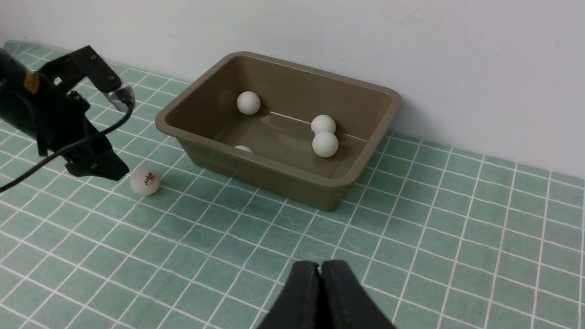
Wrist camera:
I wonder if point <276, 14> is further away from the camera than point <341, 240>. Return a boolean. true
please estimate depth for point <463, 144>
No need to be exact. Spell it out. seventy-two centimetres
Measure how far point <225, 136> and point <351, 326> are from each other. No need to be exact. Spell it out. seventy-one centimetres
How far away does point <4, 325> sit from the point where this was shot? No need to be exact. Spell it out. fifty-five centimetres
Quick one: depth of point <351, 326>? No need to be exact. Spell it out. eight centimetres
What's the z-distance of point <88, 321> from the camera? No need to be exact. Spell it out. fifty-five centimetres
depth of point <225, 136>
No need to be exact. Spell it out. seventy-eight centimetres
